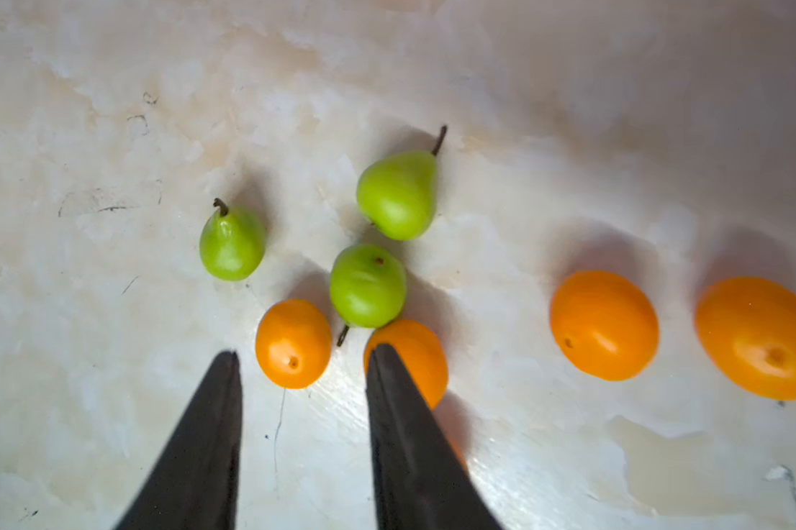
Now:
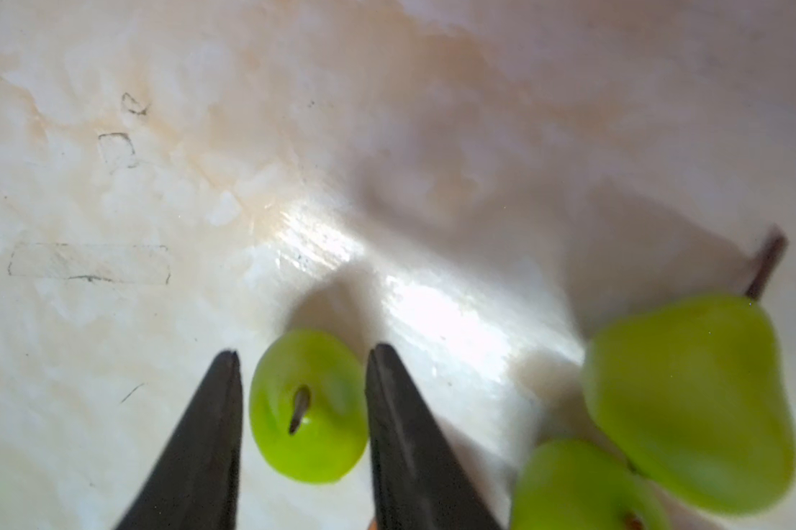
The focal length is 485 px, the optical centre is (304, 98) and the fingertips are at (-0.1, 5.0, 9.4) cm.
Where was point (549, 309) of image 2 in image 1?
[352, 180]
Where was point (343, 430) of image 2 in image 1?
[245, 236]
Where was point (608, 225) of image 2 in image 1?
[376, 131]
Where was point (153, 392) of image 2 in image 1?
[144, 280]
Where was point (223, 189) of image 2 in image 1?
[195, 140]
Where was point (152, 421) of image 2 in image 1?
[141, 302]
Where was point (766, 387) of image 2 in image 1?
[429, 183]
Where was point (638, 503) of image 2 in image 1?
[385, 256]
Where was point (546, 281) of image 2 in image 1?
[352, 166]
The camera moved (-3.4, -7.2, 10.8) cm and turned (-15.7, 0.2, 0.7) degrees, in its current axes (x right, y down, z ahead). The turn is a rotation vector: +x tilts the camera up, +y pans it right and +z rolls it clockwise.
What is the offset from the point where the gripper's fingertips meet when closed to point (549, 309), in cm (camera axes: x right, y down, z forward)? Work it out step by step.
Same point in image 1: (352, 180)
Lens distortion: small
With the camera's turn undone = (352, 180) rotated by (15.7, -0.2, -0.7) degrees = (350, 46)
Shift in y = 46 - 309 = -263 px
Pixels from centre = 46 - 98 = -52 px
Depth = (focal length * move down - pixels from centre * move ahead) / shift = (485 * (-7.2) - (-52) * 10.8) / (-263) = (-3492 - (-561.6)) / (-263) = -2930.4 / (-263) = 11.1 cm
Right of the camera ≈ 5.6 cm
Down from the camera ≈ 4.5 cm
Offset = (right, down, depth) - fingertips = (5.6, 4.5, 11.1) - (-0.1, 5.0, 9.4) = (5.7, -0.5, 1.7) cm
Between the fingers? no
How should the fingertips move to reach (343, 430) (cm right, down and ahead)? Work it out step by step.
Same point in image 1: (245, 236)
Lens distortion: small
With the camera's turn undone = (245, 236) rotated by (15.7, -0.2, -0.7) degrees = (246, 100)
Shift in y = 100 - 430 = -330 px
Pixels from centre = 100 - 98 = 2 px
Depth = (focal length * move down - pixels from centre * move ahead) / shift = (485 * (-7.2) - 2 * 10.8) / (-330) = (-3492 - 21.6) / (-330) = -3513.6 / (-330) = 10.6 cm
Right of the camera ≈ 0.9 cm
Down from the camera ≈ 6.8 cm
Offset = (right, down, depth) - fingertips = (0.9, 6.8, 10.6) - (-0.1, 5.0, 9.4) = (1.0, 1.8, 1.2) cm
Between the fingers? no
